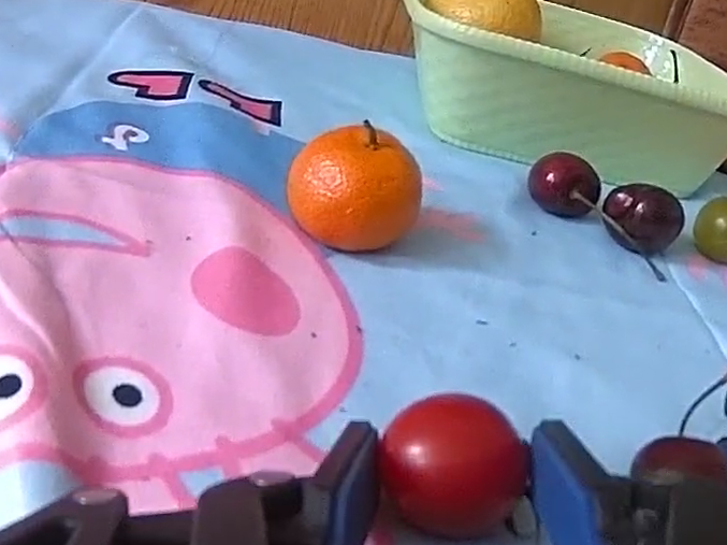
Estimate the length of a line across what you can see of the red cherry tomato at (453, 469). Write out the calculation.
Actual size: about 2.8 cm
Edges: (453, 393), (453, 538)
Apparent size = 538 - 393 = 145 px
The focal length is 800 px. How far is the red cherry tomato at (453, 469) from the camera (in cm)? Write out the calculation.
Depth = focal length * actual size / apparent size = 800 * 2.8 / 145 = 15.4 cm
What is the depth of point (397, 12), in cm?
48.3
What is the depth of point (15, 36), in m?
0.328
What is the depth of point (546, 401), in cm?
21.0
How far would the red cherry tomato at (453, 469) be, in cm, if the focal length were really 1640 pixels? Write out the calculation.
Depth = focal length * actual size / apparent size = 1640 * 2.8 / 145 = 31.7 cm
